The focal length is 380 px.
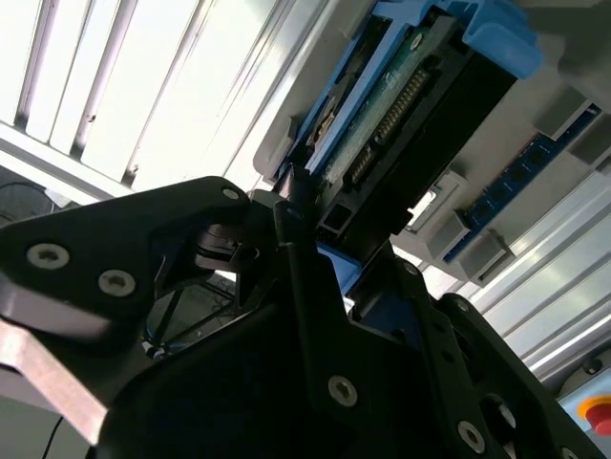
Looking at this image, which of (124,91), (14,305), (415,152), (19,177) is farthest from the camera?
(19,177)

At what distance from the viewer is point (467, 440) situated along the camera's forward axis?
6.7 cm

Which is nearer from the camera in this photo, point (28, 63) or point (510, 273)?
point (28, 63)

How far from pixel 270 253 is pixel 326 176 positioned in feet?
0.132

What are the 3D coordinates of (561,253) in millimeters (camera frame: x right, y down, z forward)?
(215, 22, 312)

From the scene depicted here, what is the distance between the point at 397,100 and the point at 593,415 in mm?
397

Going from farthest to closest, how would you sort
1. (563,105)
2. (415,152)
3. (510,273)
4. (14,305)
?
(510,273), (563,105), (415,152), (14,305)

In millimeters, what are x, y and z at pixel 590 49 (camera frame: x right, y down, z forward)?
(83, -51, 108)

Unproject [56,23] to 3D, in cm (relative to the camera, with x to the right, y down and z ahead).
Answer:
(-15.5, -12.8, 23.5)

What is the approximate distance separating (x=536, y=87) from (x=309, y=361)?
0.819 feet

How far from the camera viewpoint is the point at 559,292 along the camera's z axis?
0.334m

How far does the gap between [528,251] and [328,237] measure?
0.262 meters

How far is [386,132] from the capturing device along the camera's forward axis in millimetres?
110

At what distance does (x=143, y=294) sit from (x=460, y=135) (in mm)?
88

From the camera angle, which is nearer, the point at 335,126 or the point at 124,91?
the point at 335,126

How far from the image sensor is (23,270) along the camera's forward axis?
61 mm

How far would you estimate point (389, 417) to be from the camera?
0.230ft

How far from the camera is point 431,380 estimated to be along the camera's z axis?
0.077m

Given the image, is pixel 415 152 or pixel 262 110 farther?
pixel 262 110

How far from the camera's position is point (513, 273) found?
324 mm

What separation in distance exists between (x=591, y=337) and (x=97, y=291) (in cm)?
44.0

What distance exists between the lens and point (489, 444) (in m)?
0.068

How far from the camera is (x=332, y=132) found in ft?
0.480
